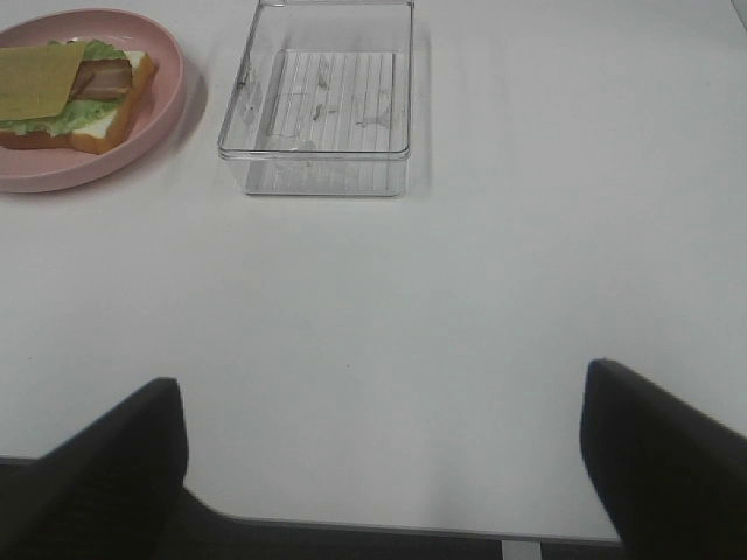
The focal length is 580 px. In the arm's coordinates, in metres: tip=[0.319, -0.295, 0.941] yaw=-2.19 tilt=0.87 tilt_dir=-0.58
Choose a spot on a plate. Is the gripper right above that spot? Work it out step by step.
Plate: at (27, 169)
Spot straight below the gripper: (380, 514)
Offset right in the picture ~ -0.266 m
Offset up in the picture ~ 0.248 m
Picture right, in the arm's axes = (cos(yaw), sin(yaw)) = (cos(-2.19), sin(-2.19)) = (-0.580, -0.814)
Picture up, in the arm's axes = (-sin(yaw), cos(yaw)) = (0.814, -0.580)
Move = offset right * picture right + offset up * picture up = -0.266 * (-0.580, -0.814) + 0.248 * (0.814, -0.580) = (0.356, 0.073) m
Target = tip + move = (0.319, -0.295) + (0.356, 0.073) = (0.675, -0.222) m
Length of the move = sqrt(0.356**2 + 0.073**2) = 0.363 m
Lined up (within 0.02 m)? 0.363 >= 0.02, so no
